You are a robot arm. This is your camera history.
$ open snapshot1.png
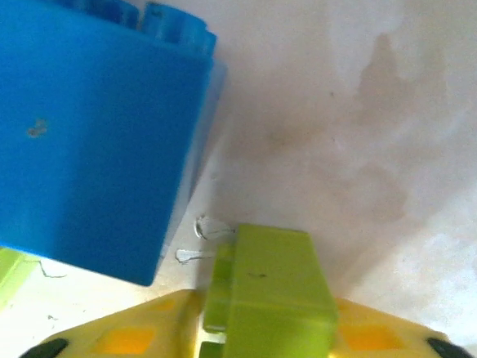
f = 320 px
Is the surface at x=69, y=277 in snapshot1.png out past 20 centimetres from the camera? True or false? False.
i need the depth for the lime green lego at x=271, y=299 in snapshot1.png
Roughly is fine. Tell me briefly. Around 6 centimetres.
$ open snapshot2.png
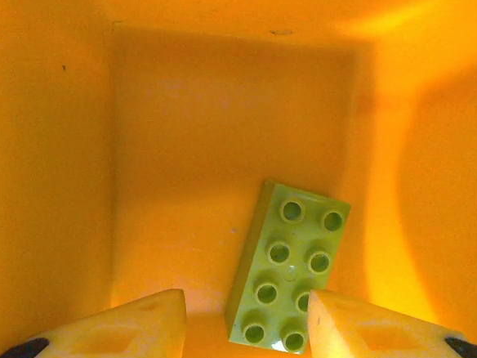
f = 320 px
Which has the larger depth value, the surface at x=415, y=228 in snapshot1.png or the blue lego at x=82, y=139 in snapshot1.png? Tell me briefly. The surface at x=415, y=228 in snapshot1.png is the more distant one.
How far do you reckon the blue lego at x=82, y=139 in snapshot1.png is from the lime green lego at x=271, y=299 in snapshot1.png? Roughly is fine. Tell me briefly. Roughly 4 centimetres.
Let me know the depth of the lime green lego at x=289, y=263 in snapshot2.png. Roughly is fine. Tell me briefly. I'd estimate 12 centimetres.
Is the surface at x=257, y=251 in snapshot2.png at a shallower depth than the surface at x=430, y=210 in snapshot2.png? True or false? False.
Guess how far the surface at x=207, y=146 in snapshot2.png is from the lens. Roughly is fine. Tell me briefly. 13 centimetres or so.
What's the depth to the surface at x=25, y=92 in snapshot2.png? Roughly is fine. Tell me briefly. 6 centimetres.
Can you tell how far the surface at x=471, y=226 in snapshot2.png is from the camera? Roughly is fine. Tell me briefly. Approximately 8 centimetres.
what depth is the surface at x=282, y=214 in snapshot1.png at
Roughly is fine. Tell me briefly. Its depth is about 8 centimetres.
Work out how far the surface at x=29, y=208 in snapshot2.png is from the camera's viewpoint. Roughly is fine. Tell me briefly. Approximately 6 centimetres.
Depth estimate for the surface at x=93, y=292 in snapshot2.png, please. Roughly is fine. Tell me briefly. 10 centimetres, roughly.
